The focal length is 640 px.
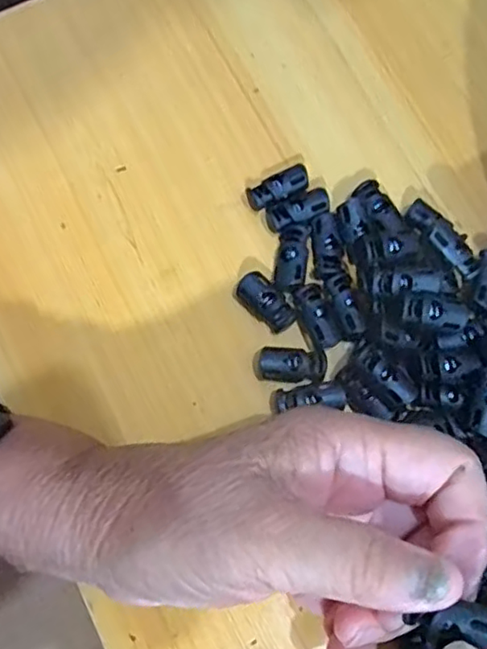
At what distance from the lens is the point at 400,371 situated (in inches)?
9.81

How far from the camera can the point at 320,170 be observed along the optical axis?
293 mm

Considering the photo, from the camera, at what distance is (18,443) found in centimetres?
20.2

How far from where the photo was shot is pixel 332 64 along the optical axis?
31.4cm

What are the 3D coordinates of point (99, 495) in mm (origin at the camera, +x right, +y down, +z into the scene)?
(-43, 51, 187)

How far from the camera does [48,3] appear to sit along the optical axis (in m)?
0.315

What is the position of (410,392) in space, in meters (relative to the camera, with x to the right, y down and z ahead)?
(0.065, 0.026, 0.246)

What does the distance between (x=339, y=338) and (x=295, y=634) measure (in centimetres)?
11.6

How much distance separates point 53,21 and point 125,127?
2.60 inches

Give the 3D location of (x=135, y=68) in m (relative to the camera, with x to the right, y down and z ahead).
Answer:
(-0.051, -0.121, 0.309)

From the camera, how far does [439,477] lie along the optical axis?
193 mm

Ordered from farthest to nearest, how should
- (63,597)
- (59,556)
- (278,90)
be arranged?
(63,597)
(278,90)
(59,556)

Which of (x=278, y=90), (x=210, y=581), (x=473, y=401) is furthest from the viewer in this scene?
(x=278, y=90)

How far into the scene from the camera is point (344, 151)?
297 millimetres

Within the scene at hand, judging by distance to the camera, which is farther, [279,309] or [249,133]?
[249,133]

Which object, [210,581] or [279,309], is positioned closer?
[210,581]

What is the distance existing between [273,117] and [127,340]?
0.412 feet

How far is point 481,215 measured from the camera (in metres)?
0.288

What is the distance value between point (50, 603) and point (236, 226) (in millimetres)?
588

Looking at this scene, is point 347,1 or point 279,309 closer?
point 279,309

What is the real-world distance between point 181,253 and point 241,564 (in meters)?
0.152

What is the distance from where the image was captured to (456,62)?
0.315 m
